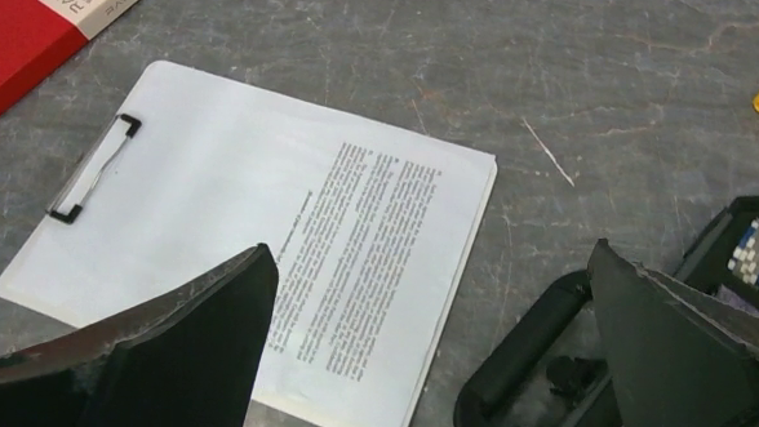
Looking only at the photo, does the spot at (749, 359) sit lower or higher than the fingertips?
lower

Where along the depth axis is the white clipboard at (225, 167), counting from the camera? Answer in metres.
0.427 m

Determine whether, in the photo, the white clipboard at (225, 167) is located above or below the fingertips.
above

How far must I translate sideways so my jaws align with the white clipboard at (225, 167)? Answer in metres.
0.161 m left

